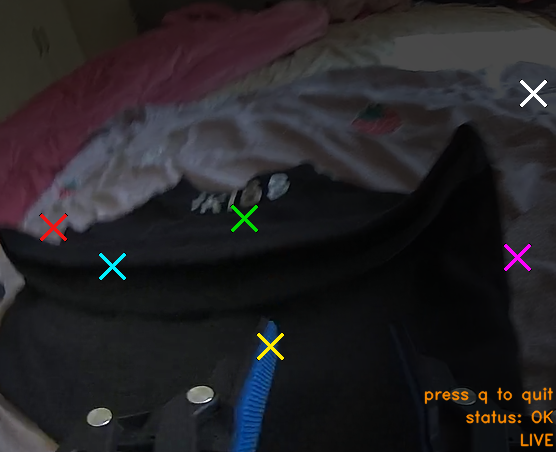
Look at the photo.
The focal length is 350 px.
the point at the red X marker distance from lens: 45 cm.
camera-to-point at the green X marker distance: 27 cm.
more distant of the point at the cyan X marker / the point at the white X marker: The point at the white X marker.
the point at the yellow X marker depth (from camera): 11 cm.
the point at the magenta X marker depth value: 17 cm.
